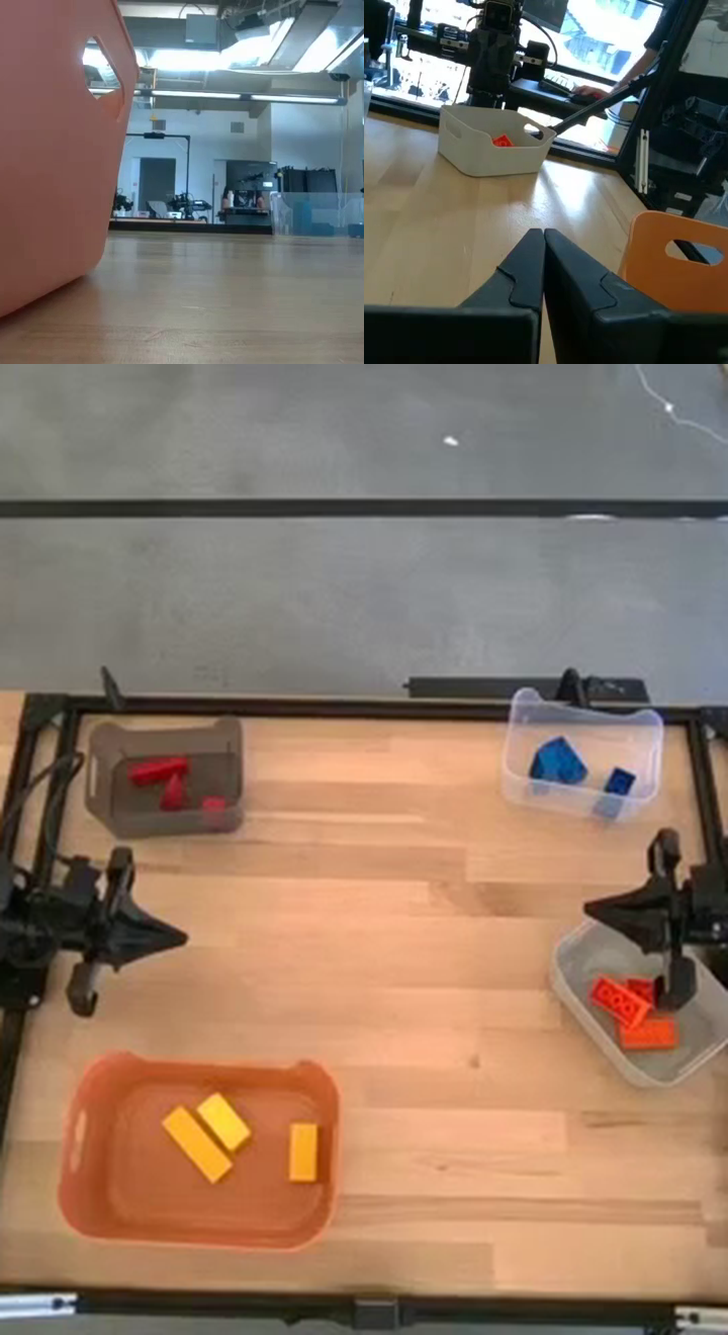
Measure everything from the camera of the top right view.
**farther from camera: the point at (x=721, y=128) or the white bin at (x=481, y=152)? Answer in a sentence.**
Seen from the camera, of the point at (x=721, y=128) and the white bin at (x=481, y=152) the further one is the point at (x=721, y=128).

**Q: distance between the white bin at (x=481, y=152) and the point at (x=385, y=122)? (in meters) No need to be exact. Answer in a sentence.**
Measured point to point, the white bin at (x=481, y=152) and the point at (x=385, y=122) are 0.28 m apart.

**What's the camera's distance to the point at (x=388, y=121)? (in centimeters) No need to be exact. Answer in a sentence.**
The point at (x=388, y=121) lies at roughly 67 cm from the camera.

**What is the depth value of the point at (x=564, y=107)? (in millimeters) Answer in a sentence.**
Looking through the camera, the point at (x=564, y=107) is about 1157 mm away.

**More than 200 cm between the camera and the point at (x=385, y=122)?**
No

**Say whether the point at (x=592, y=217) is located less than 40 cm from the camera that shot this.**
No

